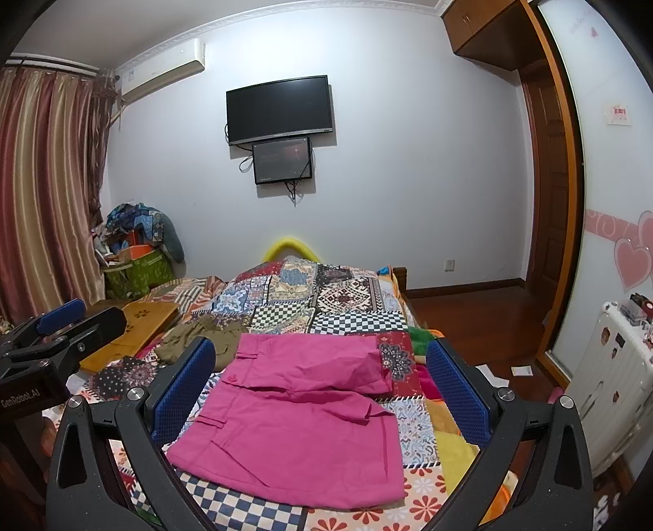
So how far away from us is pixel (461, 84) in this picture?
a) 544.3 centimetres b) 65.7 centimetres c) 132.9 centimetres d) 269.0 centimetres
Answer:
c) 132.9 centimetres
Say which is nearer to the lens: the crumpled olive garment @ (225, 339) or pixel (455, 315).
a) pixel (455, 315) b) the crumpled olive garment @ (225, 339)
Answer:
b) the crumpled olive garment @ (225, 339)
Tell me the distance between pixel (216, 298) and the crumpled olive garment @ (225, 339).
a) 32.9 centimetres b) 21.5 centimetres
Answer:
a) 32.9 centimetres
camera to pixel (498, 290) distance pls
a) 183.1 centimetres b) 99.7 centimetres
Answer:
a) 183.1 centimetres
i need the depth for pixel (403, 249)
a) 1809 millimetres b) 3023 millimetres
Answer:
a) 1809 millimetres
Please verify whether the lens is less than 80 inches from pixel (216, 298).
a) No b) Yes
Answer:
b) Yes
